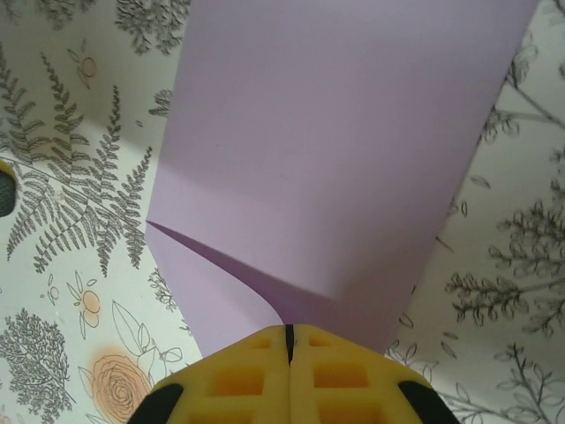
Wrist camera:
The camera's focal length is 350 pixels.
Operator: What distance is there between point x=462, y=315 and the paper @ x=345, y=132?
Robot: 6.2 centimetres
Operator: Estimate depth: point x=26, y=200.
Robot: 16.2 centimetres
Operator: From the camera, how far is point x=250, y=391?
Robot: 7.2 centimetres
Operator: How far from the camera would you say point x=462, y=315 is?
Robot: 9.7 centimetres
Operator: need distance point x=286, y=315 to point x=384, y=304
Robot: 3.3 centimetres
